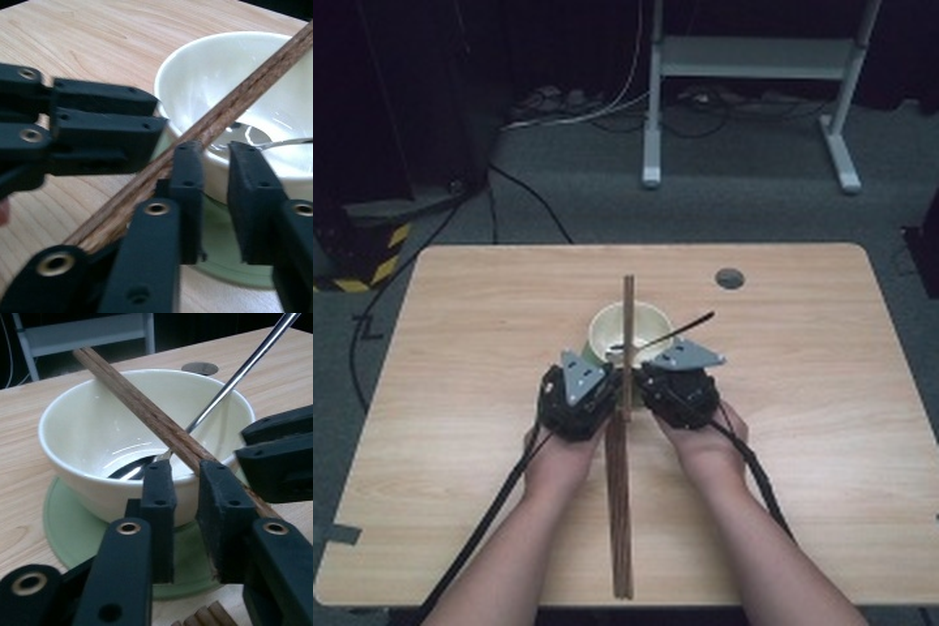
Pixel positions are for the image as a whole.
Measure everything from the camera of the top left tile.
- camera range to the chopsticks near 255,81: 13.6cm
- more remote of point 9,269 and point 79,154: Point 9,269
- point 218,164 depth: 10.3cm
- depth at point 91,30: 34.6cm
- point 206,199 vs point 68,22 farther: Point 68,22
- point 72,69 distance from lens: 29.2cm
